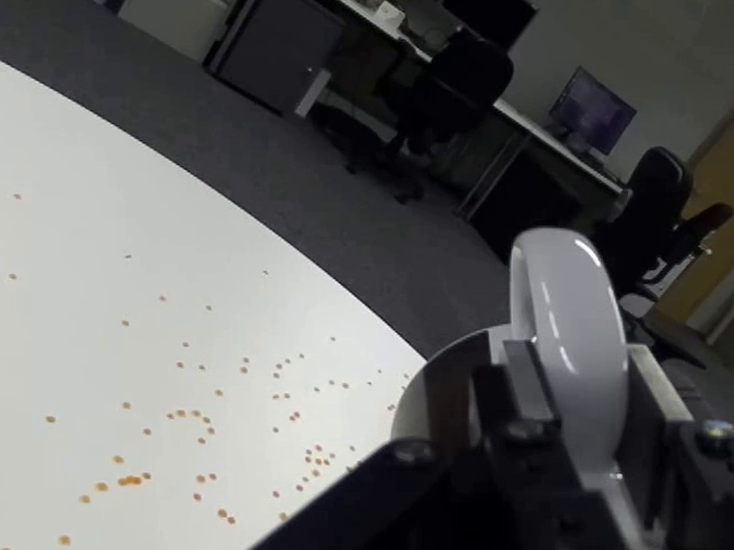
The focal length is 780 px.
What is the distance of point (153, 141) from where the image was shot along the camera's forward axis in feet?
9.579

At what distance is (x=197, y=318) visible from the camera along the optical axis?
55.1cm

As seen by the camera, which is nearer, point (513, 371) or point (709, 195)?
point (513, 371)

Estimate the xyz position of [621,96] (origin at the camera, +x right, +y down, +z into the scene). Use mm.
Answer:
(1709, -1196, 5149)

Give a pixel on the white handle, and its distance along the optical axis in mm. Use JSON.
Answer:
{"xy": [572, 335], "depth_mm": 152}

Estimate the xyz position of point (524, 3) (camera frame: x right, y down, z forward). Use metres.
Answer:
(0.931, -1.586, 4.564)

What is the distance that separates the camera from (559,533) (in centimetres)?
9.1

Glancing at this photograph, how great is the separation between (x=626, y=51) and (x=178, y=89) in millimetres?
2975

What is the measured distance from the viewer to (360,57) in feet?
15.169

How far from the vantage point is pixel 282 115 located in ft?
14.305

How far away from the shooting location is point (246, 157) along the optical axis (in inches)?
133.67

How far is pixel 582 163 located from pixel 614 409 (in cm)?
494.8

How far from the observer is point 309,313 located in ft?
2.173

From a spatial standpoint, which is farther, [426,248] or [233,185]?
[426,248]

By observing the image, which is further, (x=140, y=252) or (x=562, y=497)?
(x=140, y=252)

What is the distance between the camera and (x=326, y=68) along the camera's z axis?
178.49 inches

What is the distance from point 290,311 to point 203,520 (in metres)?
0.270

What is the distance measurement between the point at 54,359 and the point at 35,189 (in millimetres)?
188
